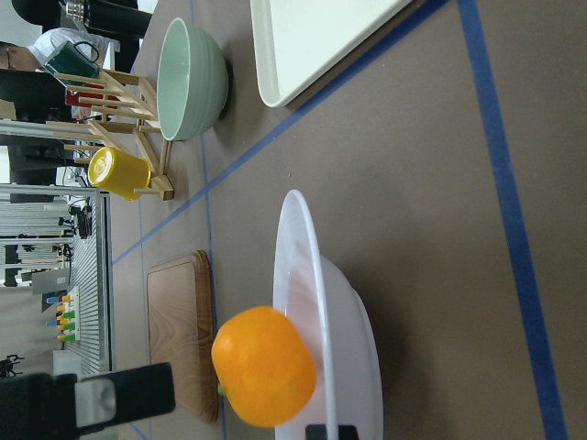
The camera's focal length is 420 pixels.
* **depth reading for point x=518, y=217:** 193 millimetres
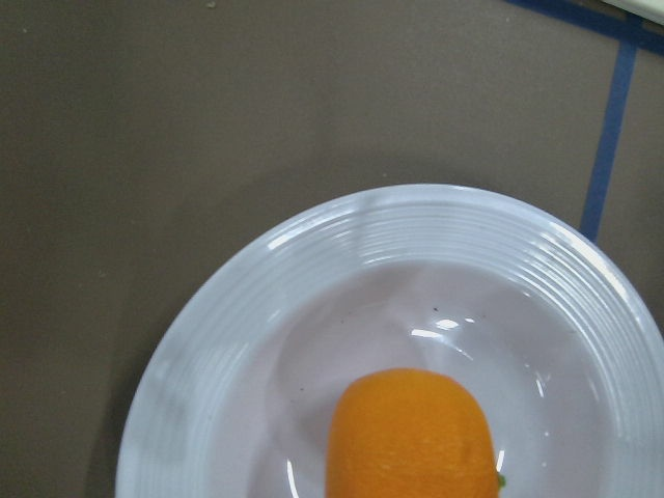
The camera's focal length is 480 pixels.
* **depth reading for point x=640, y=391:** 200 millimetres
